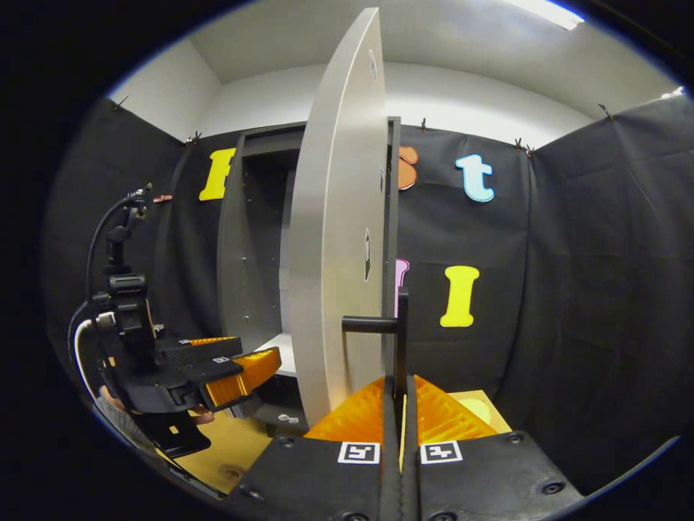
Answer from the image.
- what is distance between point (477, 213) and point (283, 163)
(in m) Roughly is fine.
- About 0.79 m
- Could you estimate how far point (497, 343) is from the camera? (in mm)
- About 871 mm
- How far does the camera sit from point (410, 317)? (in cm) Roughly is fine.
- About 93 cm
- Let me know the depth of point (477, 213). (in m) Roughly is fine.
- About 0.90 m
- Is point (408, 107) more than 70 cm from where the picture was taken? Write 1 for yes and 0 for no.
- 1
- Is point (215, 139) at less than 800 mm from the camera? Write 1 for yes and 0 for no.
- 0
